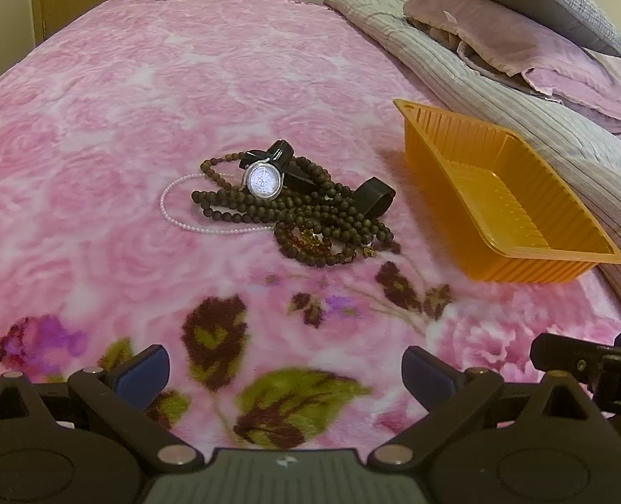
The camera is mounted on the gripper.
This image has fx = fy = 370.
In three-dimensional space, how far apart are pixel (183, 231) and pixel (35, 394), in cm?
Somewhere around 21.2 centimetres.
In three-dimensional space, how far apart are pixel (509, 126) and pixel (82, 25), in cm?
Somewhere around 93.7 centimetres.
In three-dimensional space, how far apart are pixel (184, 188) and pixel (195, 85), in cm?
Somewhere around 27.0 centimetres.
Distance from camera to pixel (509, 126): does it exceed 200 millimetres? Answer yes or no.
yes
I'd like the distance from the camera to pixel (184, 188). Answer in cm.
Looks like 31.0 centimetres.
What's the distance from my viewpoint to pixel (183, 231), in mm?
Somewhere near 271 millimetres.
